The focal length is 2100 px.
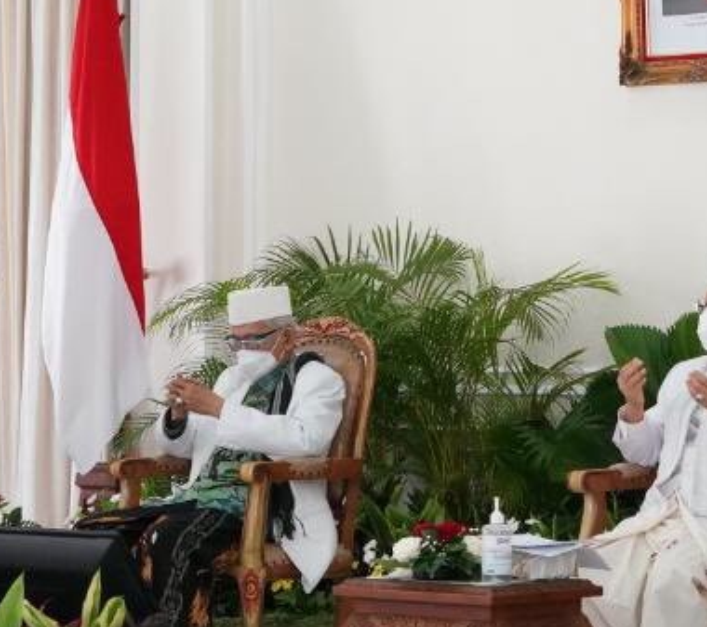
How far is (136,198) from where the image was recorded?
8.21 metres

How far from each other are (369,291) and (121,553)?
527 centimetres

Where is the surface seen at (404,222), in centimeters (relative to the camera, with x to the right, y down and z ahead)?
(20, -35, 808)

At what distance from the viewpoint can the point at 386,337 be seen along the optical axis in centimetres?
744

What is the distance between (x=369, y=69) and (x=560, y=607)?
11.5 ft

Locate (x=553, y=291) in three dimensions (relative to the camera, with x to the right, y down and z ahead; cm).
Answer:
(72, -8, 758)

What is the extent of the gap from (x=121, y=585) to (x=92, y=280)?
5.70 meters

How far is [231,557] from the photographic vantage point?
20.2ft

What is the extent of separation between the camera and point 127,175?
8195mm

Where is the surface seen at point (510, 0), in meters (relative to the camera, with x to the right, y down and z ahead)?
(0.59, -1.18, 7.88)

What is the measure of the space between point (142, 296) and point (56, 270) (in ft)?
1.13

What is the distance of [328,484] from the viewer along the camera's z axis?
6364 mm

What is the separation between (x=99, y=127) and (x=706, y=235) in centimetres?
239

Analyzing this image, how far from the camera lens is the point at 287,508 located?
6.21 m

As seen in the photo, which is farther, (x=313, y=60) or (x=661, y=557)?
(x=313, y=60)

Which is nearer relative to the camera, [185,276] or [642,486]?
[642,486]

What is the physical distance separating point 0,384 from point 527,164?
8.41 feet

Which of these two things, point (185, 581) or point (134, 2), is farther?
point (134, 2)

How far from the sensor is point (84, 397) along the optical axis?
799 cm

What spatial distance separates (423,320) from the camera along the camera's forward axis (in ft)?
24.6

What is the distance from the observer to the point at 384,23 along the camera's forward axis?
814 centimetres
